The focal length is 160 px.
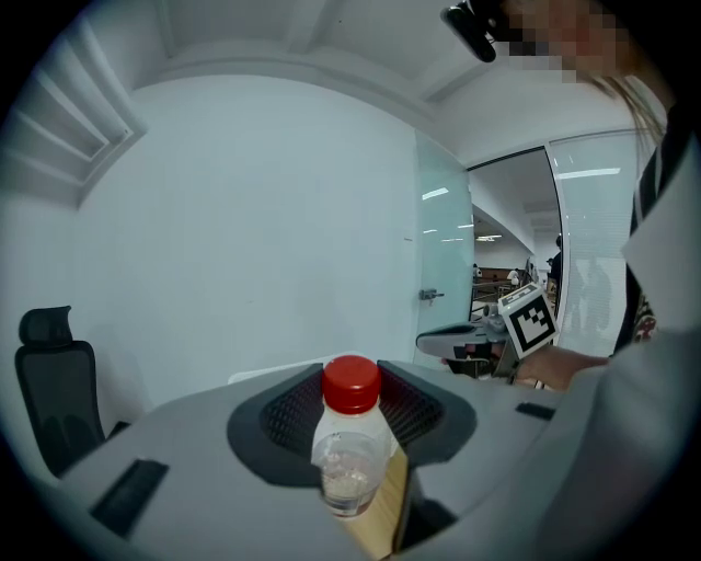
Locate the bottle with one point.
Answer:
(351, 455)

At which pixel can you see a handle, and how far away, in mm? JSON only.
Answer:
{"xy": [433, 295], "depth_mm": 1216}

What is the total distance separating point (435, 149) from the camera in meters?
1.261

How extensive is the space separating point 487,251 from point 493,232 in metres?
1.086

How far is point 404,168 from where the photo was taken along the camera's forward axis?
3.761 ft

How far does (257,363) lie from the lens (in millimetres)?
793

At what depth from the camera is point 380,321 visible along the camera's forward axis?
3.784ft

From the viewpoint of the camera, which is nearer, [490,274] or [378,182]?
[378,182]

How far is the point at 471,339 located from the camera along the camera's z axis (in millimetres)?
189

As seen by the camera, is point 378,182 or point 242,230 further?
point 378,182

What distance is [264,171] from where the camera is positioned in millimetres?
727

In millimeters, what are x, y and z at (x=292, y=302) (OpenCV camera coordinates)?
(-314, 127, 867)

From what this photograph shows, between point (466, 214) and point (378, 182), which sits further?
point (466, 214)

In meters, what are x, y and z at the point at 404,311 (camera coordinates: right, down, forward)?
(0.426, 0.253, 1.256)

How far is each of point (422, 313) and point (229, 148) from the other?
66.84 inches

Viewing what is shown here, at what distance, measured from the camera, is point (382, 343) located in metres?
1.183

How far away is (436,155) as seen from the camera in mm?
1267

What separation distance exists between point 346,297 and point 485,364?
0.852 metres

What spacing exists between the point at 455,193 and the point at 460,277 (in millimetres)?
869
